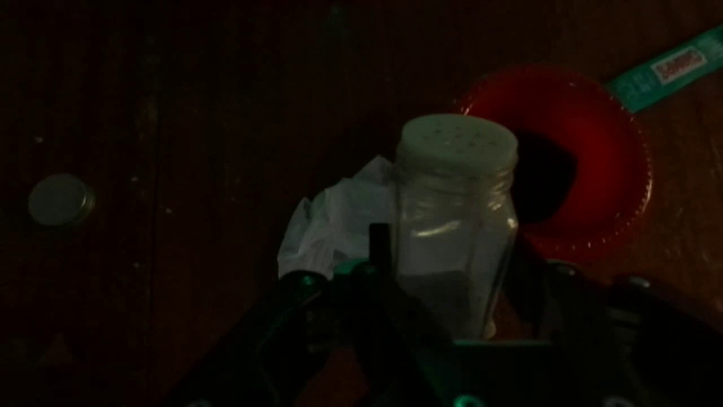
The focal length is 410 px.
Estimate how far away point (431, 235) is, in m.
0.141
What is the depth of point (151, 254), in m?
0.318
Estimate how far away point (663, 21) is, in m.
0.380
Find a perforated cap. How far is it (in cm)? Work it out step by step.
Position in the image: (460, 144)
Opposite edges: (401, 135), (516, 153)
Apparent span = sqrt((516 - 401)^2 + (153 - 135)^2) = 116 px
Actual span: about 3.8 cm
Depth = focal length * actual span / apparent span = 410 * 3.8 / 116 = 13.4 cm
